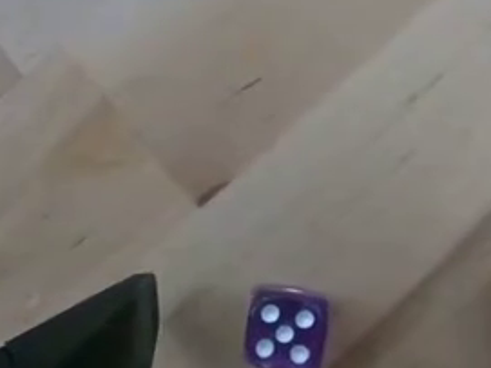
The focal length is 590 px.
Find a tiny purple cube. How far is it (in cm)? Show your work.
Pixel: (285, 343)
Endpoints: (246, 324), (327, 336)
Span in the image = √((327 − 246)² + (336 − 324)²) = 82 px
True span ≈ 1.4 cm
Depth = focal length × true span ÷ span in the image = 590 × 1.4 ÷ 82 = 10.1 cm
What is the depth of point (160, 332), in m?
0.109
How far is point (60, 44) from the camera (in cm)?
11.2
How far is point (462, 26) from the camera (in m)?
0.108
